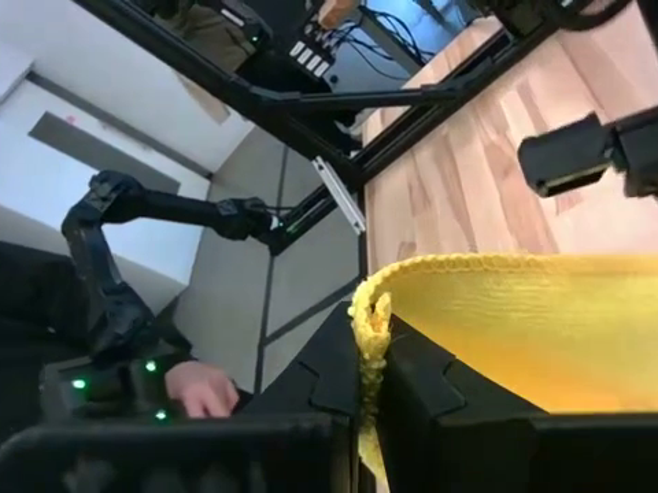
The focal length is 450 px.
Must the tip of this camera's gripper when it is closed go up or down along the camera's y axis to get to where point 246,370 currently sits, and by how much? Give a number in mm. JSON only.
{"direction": "down", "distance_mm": 700}

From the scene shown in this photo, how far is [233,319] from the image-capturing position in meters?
3.06

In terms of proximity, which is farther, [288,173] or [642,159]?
[288,173]

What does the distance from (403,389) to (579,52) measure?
62.2cm

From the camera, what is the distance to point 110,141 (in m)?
4.38

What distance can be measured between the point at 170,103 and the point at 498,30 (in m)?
4.11

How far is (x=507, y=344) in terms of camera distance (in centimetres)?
12.5

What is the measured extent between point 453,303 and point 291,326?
2336 millimetres

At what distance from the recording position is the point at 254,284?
3.07 metres

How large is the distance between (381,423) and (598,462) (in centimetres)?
5.7

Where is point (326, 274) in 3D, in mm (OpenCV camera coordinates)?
(-11, 148, 2371)

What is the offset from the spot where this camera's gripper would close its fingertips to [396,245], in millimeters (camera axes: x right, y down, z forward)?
(91, -19, 557)

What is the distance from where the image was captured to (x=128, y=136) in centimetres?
452.8

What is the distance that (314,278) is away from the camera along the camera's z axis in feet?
8.06

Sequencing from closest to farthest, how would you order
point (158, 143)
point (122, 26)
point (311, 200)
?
point (122, 26)
point (311, 200)
point (158, 143)

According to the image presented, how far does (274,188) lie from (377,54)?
1814 mm

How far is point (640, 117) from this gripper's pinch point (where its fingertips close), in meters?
0.15

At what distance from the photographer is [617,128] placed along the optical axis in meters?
0.17

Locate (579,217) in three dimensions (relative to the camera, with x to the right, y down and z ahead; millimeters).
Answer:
(254, -30, 451)

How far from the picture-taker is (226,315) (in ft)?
10.46

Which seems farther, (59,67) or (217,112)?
(59,67)

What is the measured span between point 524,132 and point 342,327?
22.02 inches

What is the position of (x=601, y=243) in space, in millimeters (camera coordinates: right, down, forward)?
(258, -3, 421)

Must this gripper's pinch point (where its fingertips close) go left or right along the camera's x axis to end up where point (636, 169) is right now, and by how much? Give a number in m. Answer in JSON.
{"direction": "right", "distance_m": 0.108}

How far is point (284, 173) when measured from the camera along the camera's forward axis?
11.266 ft

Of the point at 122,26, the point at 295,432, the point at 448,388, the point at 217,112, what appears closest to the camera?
the point at 295,432

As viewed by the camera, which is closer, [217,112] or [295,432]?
[295,432]
